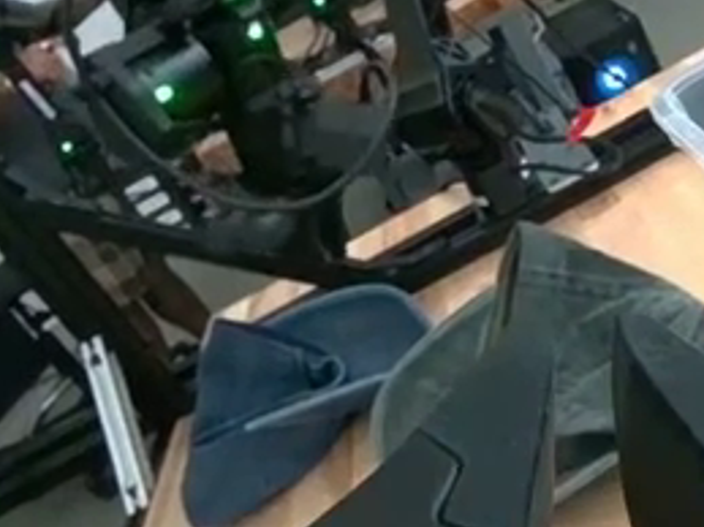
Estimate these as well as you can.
farther from lens, the spot at (531, 474) or the spot at (297, 292) ... The spot at (297, 292)
the spot at (36, 85) z distance from camera ... 1994 millimeters
the spot at (539, 240) observed depth ... 562 millimeters
distance between the spot at (297, 292) and the spot at (610, 319) ... 405 millimeters
more remote of the spot at (256, 137) and the spot at (425, 471) ... The spot at (256, 137)
depth reading for the spot at (610, 319) ... 561 millimeters
Distance (the spot at (539, 240), the spot at (425, 471)) ... 508 millimeters
